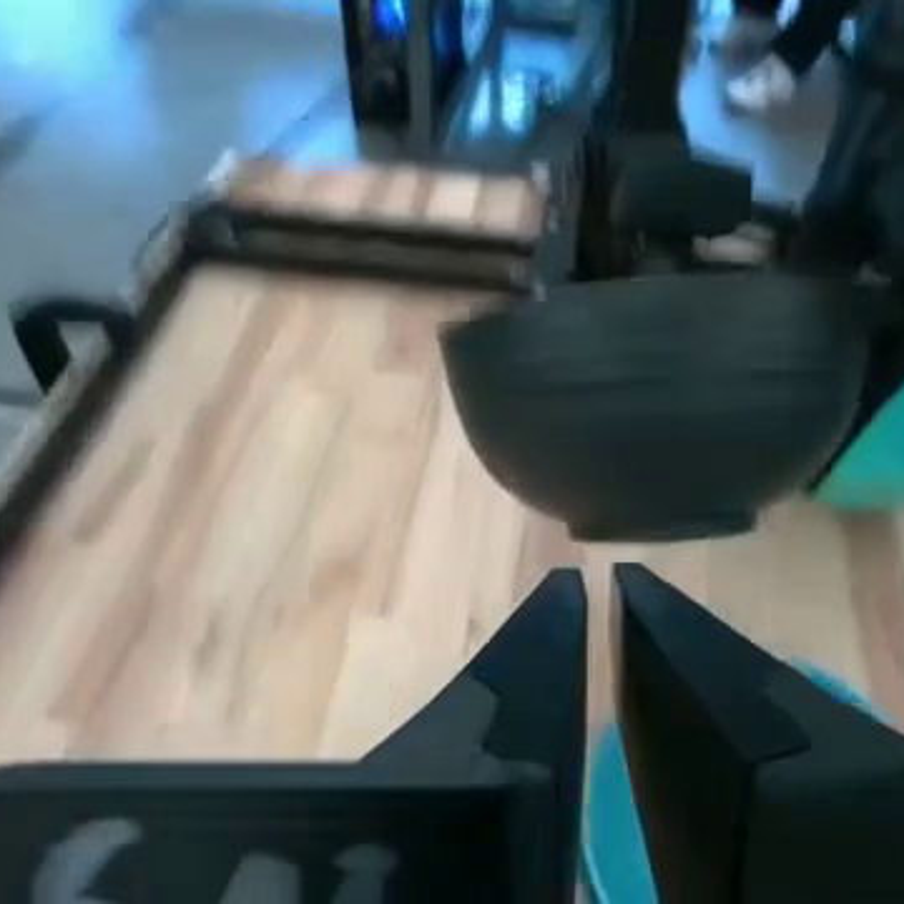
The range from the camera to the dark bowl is 20 cm.
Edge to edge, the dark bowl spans 7 cm.
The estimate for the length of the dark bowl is 11 cm.
